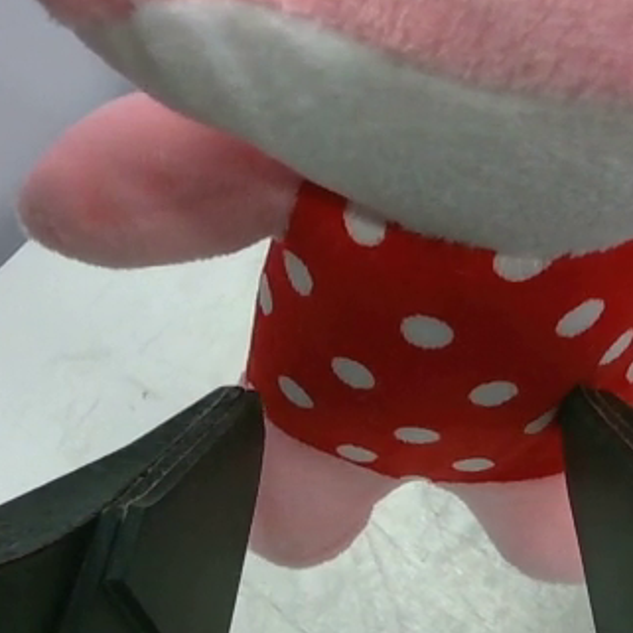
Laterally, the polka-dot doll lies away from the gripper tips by 12 millimeters to the right.
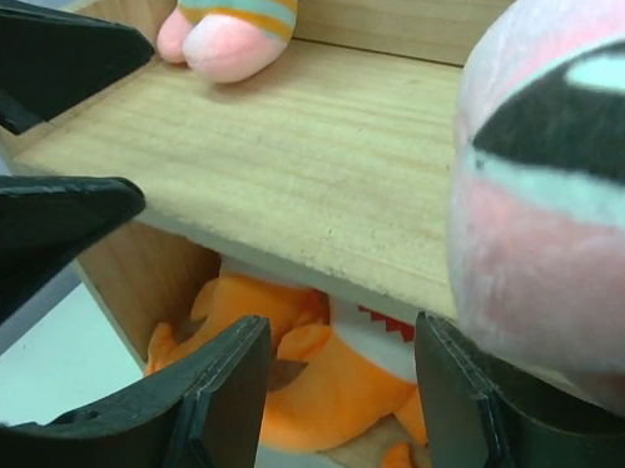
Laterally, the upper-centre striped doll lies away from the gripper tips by 62 millimeters to the left.
